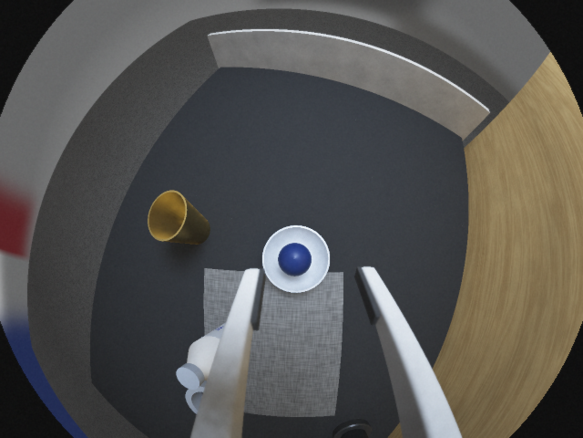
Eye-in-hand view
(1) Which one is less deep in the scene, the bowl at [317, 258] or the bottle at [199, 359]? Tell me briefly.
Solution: The bottle, by the look of it.
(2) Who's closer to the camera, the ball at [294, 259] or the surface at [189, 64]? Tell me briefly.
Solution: That's the ball at [294, 259].
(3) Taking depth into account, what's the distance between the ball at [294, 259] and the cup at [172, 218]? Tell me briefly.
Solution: approx 24.6 cm
